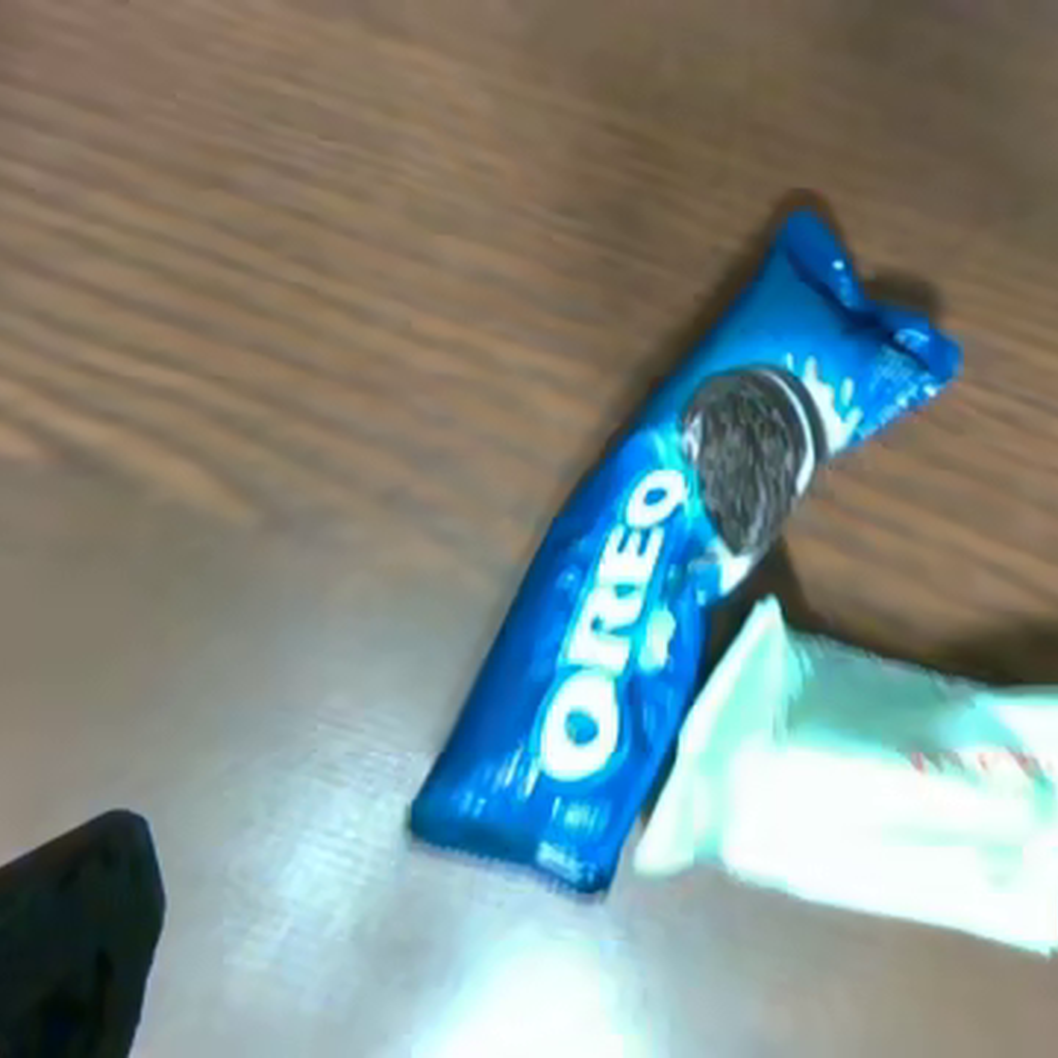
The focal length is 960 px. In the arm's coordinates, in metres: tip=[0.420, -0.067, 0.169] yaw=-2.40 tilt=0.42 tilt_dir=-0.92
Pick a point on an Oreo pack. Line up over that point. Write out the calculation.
Oreo pack: pixel (659, 574)
Going straight down, the gripper lands at: (579, 638)
Offset right in the picture ≈ 0.020 m
Offset up in the picture ≈ 0.018 m
Picture right, in the arm's axes = (cos(yaw), sin(yaw)) = (cos(-2.40), sin(-2.40)) = (-0.737, -0.675)
Picture up, in the arm's axes = (-sin(yaw), cos(yaw)) = (0.675, -0.737)
Move = offset right × picture right + offset up × picture up = 0.020 × (-0.737, -0.675) + 0.018 × (0.675, -0.737) = (-0.003, -0.027) m
Target = tip + move = (0.420, -0.067) + (-0.003, -0.027) = (0.417, -0.094) m
Distance to move = √((-0.003)² + (-0.027)²) = 0.027 m
Lined up to begin with (within 0.02 m)? 0.027 ≥ 0.02, so no
